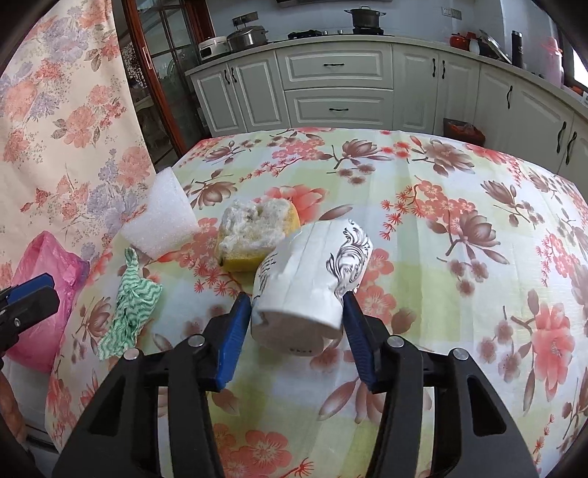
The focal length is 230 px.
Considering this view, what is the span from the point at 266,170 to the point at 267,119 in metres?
1.527

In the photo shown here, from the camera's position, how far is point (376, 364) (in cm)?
6.8

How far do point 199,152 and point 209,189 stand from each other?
146mm

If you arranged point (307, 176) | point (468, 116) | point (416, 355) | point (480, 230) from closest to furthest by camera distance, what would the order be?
point (416, 355) < point (480, 230) < point (307, 176) < point (468, 116)

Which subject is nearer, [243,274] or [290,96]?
[243,274]

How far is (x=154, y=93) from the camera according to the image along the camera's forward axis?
3.995ft

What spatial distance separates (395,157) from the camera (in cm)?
24.4

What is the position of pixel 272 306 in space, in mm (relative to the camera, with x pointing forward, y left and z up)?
(100, 11, -29)

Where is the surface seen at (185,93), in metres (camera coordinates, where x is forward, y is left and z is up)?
(1.523, 0.989, 1.341)

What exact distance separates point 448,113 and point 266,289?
1617mm

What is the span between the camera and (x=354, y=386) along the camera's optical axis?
0.110 metres

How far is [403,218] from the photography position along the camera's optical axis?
0.598 feet

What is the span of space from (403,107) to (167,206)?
151.7 centimetres

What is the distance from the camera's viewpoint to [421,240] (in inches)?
6.49

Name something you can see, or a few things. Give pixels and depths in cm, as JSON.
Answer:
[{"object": "white paper cup", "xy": [311, 283], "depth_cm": 10.6}, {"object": "crumpled green-and-white wavy cloth", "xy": [129, 305], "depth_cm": 13.9}, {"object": "floral tablecloth", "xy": [459, 228], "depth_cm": 16.4}, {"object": "white foam block", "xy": [162, 224], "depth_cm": 18.7}, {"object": "yellow sponge", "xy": [254, 239], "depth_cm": 15.9}]

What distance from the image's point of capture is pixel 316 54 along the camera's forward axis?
1.045 m

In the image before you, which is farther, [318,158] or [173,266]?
[318,158]

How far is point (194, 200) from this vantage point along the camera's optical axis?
26.1 cm
